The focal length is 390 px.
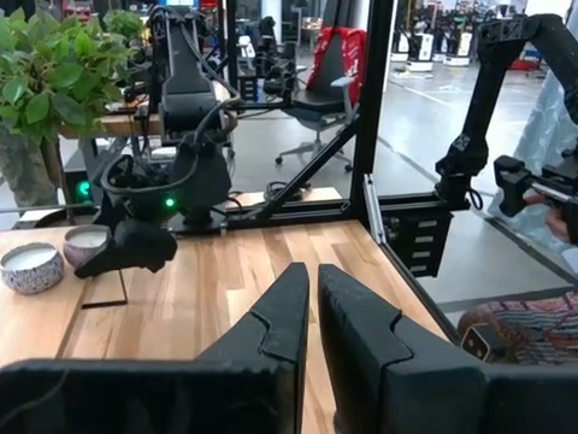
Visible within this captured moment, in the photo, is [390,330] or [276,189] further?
[276,189]

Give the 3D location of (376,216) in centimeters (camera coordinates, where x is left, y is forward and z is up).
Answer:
(-19.1, 86.7, 0.1)

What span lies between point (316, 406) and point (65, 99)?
50.5cm

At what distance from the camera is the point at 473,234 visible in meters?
2.434

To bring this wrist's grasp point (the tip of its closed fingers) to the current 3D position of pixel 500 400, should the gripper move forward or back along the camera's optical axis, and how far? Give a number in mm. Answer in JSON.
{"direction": "back", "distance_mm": 74}

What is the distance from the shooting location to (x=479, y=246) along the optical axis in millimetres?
2309

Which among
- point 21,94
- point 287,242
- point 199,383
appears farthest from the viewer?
point 287,242

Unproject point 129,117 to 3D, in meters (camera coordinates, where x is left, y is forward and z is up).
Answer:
(0.649, 1.564, 0.403)

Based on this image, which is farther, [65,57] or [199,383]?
[65,57]

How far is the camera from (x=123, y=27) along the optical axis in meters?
2.659

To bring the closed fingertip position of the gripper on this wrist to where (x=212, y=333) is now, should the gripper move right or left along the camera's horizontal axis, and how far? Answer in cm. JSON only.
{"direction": "left", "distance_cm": 12.3}

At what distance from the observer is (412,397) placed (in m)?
0.049

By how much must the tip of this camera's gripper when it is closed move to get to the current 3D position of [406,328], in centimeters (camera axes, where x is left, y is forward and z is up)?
(-1.4, -4.1, 0.0)

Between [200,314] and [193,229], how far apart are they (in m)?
0.275

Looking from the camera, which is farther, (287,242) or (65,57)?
(287,242)

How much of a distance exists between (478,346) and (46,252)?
0.671m

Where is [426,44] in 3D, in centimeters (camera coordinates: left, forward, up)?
(-180.1, 515.7, 226.4)

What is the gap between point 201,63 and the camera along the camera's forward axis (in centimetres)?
50.6

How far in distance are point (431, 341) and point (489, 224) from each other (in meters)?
2.771

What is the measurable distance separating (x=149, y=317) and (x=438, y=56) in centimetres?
559.2

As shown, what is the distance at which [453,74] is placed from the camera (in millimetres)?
5275

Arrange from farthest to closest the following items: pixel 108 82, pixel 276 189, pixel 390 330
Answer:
pixel 276 189, pixel 108 82, pixel 390 330

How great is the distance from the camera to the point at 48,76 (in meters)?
0.501

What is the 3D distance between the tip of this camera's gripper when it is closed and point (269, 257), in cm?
66.7

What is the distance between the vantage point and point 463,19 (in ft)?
16.357

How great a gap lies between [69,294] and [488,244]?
7.547 feet

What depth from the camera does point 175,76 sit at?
0.480 metres
